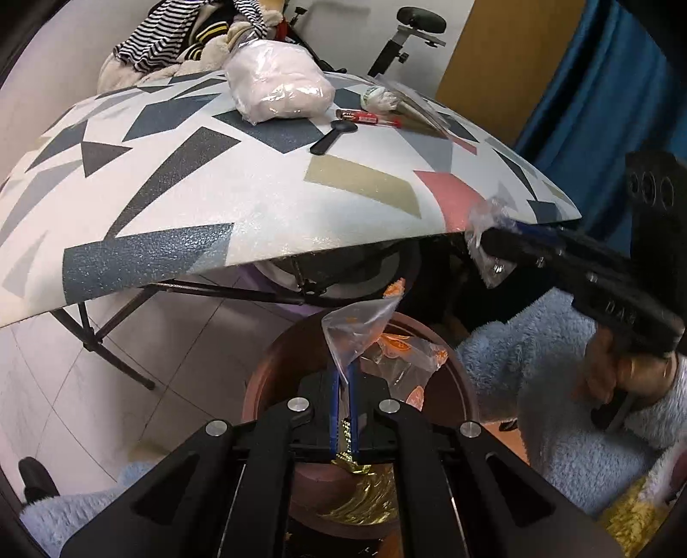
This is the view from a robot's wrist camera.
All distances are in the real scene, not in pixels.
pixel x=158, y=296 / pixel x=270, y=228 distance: 64.6 cm
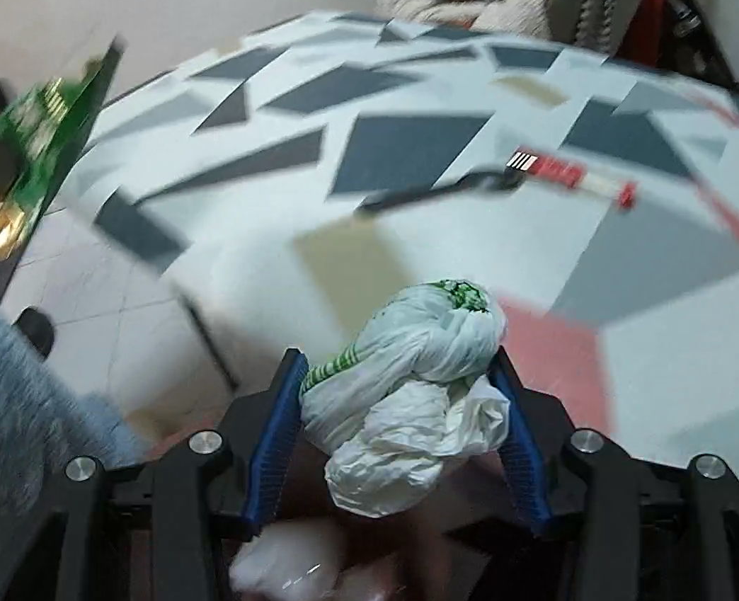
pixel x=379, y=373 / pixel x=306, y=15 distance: 78.1 cm
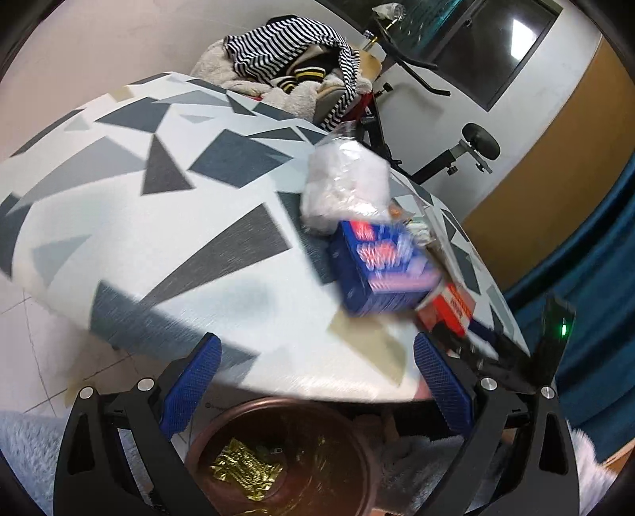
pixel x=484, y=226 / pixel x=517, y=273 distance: 20.7 cm
